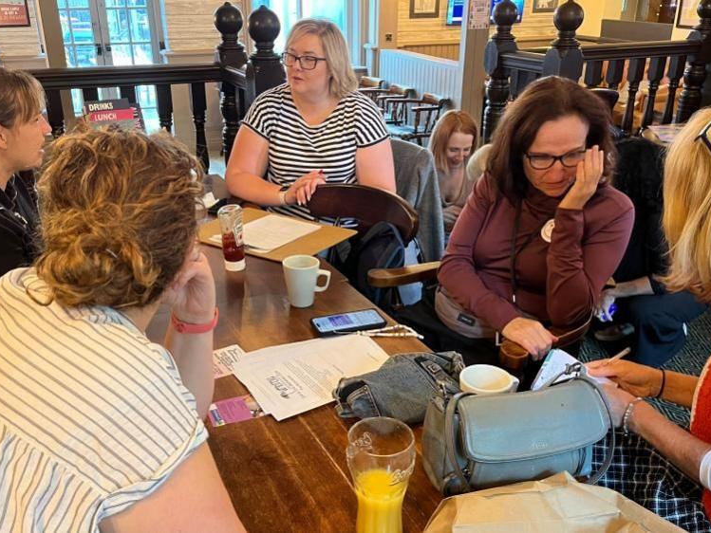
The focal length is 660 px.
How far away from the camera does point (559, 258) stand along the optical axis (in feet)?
5.67

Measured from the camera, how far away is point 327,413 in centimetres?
114

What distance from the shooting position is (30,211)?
80.4 inches

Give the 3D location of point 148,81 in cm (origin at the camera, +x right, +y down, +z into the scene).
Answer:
(-90, -81, 284)

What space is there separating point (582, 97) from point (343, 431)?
1.17m

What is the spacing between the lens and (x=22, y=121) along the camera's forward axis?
1.77 metres

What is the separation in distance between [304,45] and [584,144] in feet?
3.41

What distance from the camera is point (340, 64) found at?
2.32 m

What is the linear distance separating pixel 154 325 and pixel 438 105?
492cm

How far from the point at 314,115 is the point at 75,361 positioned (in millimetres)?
1748

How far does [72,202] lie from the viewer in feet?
2.69

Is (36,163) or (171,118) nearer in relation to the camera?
(36,163)

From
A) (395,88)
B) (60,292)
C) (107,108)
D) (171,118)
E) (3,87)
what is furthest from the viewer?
(395,88)

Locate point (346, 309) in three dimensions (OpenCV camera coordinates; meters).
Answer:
(-0.02, 0.10, 1.51)

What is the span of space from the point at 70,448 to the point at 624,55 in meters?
3.12

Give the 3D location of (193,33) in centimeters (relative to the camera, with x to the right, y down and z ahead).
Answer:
(-170, -245, 685)

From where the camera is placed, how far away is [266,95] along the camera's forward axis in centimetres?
241

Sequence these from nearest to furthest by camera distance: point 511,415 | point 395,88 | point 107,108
1. point 511,415
2. point 107,108
3. point 395,88

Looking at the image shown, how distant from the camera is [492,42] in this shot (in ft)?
10.2

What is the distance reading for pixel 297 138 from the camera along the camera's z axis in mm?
2360

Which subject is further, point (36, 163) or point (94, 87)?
point (94, 87)

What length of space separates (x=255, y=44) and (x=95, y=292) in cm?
209
